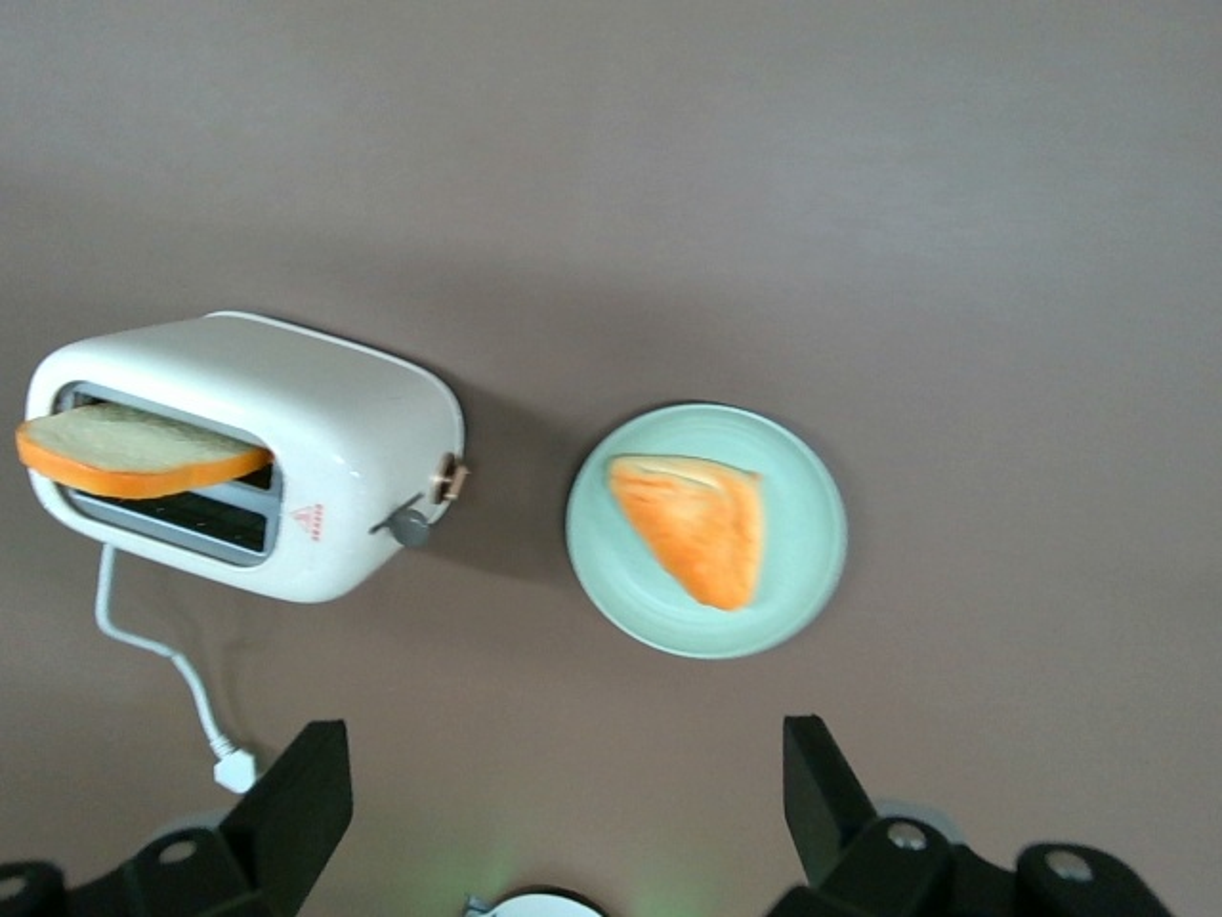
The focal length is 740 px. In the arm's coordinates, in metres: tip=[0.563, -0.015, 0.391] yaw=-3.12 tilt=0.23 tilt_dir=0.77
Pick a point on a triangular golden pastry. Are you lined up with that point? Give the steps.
Triangular golden pastry: at (694, 507)
Spot straight below the gripper: (699, 380)
Error right in the image ≈ 0.000 m
Error up in the image ≈ -0.081 m
Image right, in the arm's axes = (cos(yaw), sin(yaw)) = (cos(-3.12), sin(-3.12)) = (-1.000, -0.022)
Image up, in the arm's axes = (-sin(yaw), cos(yaw)) = (0.022, -1.000)
Move = error right × image right + error up × image up = 0.000 × (-1.000, -0.022) + (-0.081) × (0.022, -1.000) = (-0.002, 0.081) m
New position = tip + move = (0.563, -0.015) + (-0.002, 0.081) = (0.561, 0.066) m
Length of the move = √((-0.002)² + 0.081²) = 0.081 m
Lined up (within 0.02 m)? 0.081 ≥ 0.02, so no
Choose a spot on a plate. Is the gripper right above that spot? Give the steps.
Plate: at (642, 600)
Spot straight below the gripper: (699, 380)
Error right in the image ≈ -0.042 m
Error up in the image ≈ -0.172 m
Image right, in the arm's axes = (cos(yaw), sin(yaw)) = (cos(-3.12), sin(-3.12)) = (-1.000, -0.022)
Image up, in the arm's axes = (-sin(yaw), cos(yaw)) = (0.022, -1.000)
Move = error right × image right + error up × image up = -0.042 × (-1.000, -0.022) + (-0.172) × (0.022, -1.000) = (0.038, 0.173) m
New position = tip + move = (0.563, -0.015) + (0.038, 0.173) = (0.601, 0.158) m
Length of the move = √(0.038² + 0.173²) = 0.177 m
Lined up (within 0.02 m)? 0.177 ≥ 0.02, so no
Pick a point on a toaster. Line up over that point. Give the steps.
Toaster: at (358, 428)
Spot straight below the gripper: (699, 380)
Error right in the image ≈ -0.189 m
Error up in the image ≈ -0.005 m
Image right, in the arm's axes = (cos(yaw), sin(yaw)) = (cos(-3.12), sin(-3.12)) = (-1.000, -0.022)
Image up, in the arm's axes = (-sin(yaw), cos(yaw)) = (0.022, -1.000)
Move = error right × image right + error up × image up = -0.189 × (-1.000, -0.022) + (-0.005) × (0.022, -1.000) = (0.189, 0.009) m
New position = tip + move = (0.563, -0.015) + (0.189, 0.009) = (0.752, -0.006) m
Length of the move = √(0.189² + 0.009²) = 0.189 m
Lined up to begin with (within 0.02 m)? 0.189 ≥ 0.02, so no
